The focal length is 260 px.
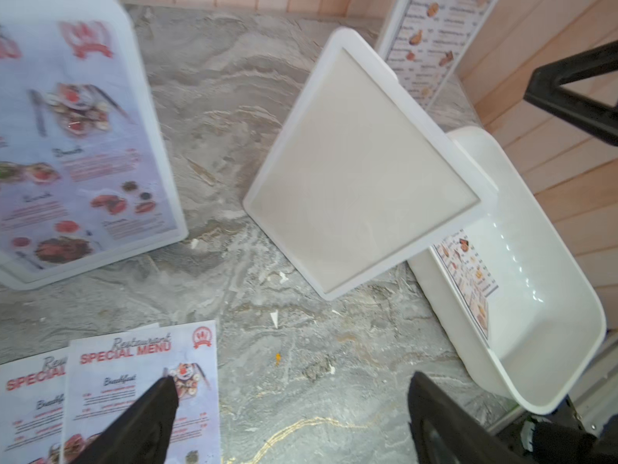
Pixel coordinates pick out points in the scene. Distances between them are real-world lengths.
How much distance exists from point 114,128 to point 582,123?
30.2 centimetres

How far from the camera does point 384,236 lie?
25.0 cm

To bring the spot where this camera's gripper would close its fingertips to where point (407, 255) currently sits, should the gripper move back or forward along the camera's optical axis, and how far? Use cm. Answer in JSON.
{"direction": "forward", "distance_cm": 15.3}

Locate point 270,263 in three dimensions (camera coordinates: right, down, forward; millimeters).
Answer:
(-51, 39, 334)

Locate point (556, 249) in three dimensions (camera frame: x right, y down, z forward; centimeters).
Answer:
(38.6, 2.6, 43.3)

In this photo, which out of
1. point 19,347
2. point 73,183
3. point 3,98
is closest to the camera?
point 3,98

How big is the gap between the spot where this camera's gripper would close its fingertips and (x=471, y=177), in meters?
0.178

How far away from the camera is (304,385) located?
0.304m

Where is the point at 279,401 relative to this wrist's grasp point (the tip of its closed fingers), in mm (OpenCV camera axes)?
(-28, 127, 195)

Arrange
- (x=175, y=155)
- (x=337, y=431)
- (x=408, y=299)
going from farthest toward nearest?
(x=408, y=299) → (x=175, y=155) → (x=337, y=431)

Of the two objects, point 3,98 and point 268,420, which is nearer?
point 3,98

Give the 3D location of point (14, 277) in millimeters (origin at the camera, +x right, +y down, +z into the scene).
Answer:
(-270, 39, 218)

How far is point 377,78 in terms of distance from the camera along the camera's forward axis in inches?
7.57

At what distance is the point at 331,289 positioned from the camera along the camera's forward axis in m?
0.326

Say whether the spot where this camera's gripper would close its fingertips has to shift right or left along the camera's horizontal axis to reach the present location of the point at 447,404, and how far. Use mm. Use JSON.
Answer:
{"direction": "right", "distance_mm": 46}

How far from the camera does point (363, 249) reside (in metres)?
0.269

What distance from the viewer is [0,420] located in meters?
0.206

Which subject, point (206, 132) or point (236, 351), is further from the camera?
point (206, 132)

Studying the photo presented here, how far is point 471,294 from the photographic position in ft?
1.363

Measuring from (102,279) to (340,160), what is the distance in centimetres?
27.4

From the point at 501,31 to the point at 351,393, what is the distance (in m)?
0.723

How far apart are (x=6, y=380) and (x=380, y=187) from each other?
373mm

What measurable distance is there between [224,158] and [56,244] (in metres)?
0.205

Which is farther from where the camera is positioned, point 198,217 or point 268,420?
point 198,217

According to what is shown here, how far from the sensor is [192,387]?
10.38 inches

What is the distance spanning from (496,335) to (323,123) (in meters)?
0.416

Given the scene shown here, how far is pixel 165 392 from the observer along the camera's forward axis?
8.2cm
